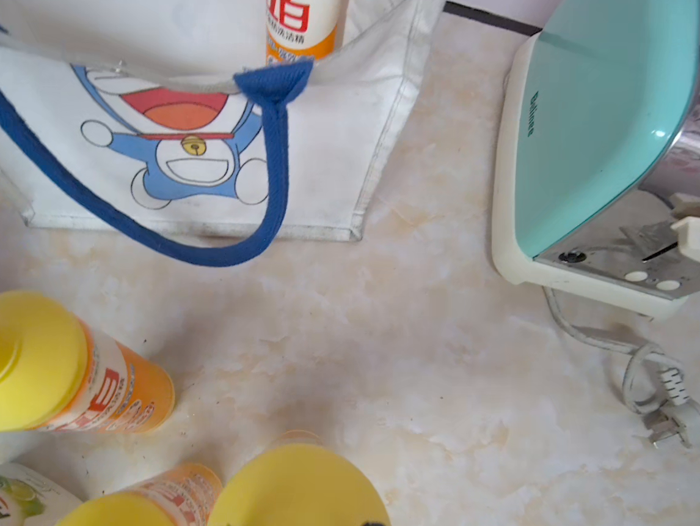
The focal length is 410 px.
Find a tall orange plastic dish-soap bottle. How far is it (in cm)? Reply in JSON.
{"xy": [300, 14], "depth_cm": 27.3}
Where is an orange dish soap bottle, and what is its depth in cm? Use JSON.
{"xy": [24, 368], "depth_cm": 15.2}
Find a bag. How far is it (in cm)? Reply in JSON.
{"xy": [121, 141], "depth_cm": 31.2}
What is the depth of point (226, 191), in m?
0.362
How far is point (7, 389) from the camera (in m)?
0.150
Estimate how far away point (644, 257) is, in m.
0.330
